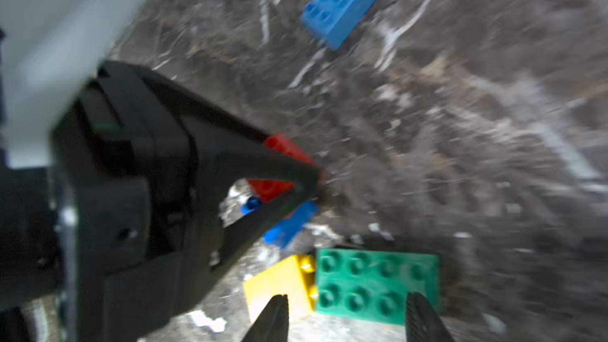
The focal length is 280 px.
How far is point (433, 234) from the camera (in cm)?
16.0
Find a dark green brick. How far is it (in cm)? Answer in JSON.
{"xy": [366, 282], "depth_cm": 14.6}
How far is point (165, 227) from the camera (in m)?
0.076
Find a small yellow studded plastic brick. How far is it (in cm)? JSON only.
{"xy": [287, 278], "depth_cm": 16.6}
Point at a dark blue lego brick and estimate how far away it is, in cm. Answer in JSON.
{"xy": [293, 226], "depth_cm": 16.5}
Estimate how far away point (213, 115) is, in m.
0.134
